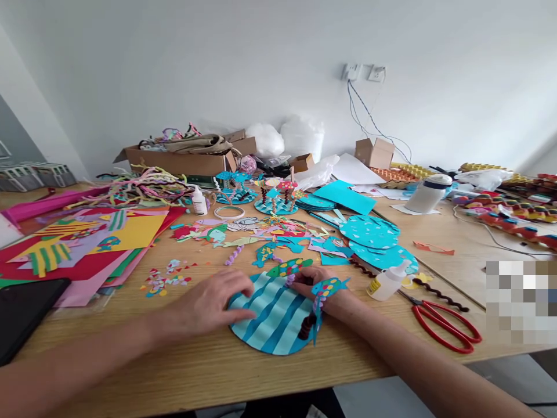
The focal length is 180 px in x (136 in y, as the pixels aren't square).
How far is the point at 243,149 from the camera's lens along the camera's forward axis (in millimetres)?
874

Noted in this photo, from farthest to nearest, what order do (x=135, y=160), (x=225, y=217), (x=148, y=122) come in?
(x=148, y=122) > (x=135, y=160) > (x=225, y=217)

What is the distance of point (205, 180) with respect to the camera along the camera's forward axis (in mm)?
699

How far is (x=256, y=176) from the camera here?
875 mm

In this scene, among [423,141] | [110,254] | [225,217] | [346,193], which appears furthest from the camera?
[423,141]

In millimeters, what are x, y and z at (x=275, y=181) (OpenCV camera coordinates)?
(-13, -130, 653)

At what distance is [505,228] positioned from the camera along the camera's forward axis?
63.7cm

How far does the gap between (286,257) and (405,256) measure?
28.2cm

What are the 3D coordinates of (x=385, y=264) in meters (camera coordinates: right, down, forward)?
(0.223, 0.155, 0.387)

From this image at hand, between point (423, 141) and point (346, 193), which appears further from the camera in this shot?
point (423, 141)

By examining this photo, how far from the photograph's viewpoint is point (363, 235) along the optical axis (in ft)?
1.594

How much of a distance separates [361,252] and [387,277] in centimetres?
13.9

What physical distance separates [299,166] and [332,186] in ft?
0.774

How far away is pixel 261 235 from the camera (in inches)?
18.01

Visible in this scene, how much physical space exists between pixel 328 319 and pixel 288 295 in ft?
0.221

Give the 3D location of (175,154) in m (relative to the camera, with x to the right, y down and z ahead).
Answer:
(-0.338, -0.236, 0.584)

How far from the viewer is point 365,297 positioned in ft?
1.036

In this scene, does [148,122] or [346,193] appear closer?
[346,193]

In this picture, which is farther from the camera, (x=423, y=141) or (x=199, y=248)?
(x=423, y=141)

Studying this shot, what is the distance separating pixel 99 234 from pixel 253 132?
0.923 m

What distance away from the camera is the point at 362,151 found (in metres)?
1.136

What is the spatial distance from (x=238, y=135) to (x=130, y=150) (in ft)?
1.951

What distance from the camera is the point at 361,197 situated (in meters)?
0.722
